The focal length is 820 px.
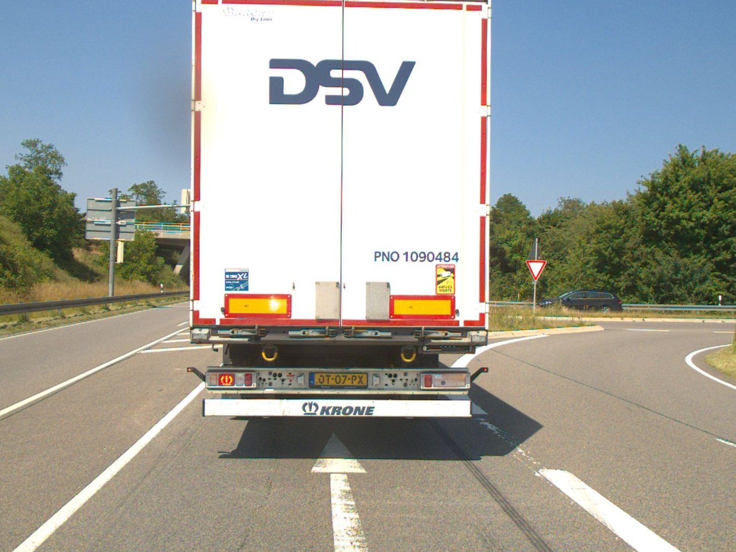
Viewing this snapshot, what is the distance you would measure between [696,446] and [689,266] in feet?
153

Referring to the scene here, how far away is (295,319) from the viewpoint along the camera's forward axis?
6942mm

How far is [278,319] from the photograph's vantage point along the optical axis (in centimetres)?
693

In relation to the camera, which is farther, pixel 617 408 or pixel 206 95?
pixel 617 408

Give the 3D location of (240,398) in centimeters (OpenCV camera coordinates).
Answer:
(-146, 134, 935)

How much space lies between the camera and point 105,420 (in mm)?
9033

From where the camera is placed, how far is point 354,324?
694 centimetres

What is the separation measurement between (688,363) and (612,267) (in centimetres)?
3863

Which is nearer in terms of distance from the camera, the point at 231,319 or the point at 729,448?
the point at 231,319

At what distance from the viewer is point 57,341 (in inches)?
813

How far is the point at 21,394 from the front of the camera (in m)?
11.1

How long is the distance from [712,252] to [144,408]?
162 ft

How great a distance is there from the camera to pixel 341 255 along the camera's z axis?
717cm

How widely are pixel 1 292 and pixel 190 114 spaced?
29.8m

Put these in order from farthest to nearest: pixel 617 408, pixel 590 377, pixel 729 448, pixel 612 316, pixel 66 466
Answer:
pixel 612 316
pixel 590 377
pixel 617 408
pixel 729 448
pixel 66 466

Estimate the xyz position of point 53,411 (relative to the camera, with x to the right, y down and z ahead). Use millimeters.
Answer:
(-3684, 1516, 9482)

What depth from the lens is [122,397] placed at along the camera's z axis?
1087cm

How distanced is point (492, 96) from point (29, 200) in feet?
223

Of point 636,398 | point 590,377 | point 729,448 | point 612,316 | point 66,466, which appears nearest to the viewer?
point 66,466

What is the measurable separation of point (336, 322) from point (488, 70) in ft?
7.92

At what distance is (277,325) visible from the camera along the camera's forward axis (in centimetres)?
699

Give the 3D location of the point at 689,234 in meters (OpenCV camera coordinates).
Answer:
(20.11, -2.44, 52.19)
